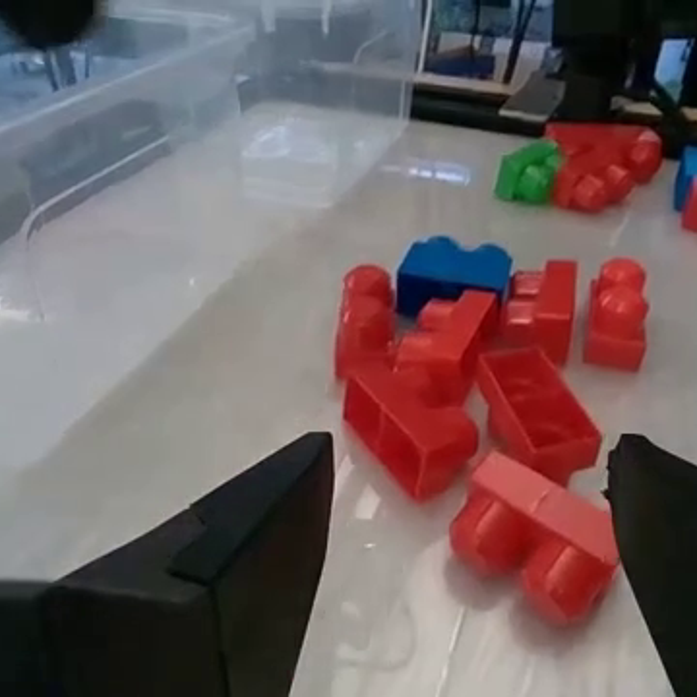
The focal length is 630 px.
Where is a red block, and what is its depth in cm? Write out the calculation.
Pixel: (531, 529)
Edge pixels: (465, 504), (608, 581)
Size in pixels = √((608 - 465)² + (581 - 504)²) = 162 px
True size ≈ 5.8 cm
Distance = focal length · true size / size in pixels = 630 · 5.8 / 162 = 22.6 cm
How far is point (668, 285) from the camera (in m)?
0.419
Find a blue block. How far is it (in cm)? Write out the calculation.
Pixel: (446, 270)
Edge pixels: (397, 276), (510, 276)
Size in pixels = 510 - 397 = 113 px
True size ≈ 6.5 cm
Distance = focal length · true size / size in pixels = 630 · 6.5 / 113 = 36.2 cm
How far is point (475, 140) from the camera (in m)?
0.620
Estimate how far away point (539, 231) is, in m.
0.475
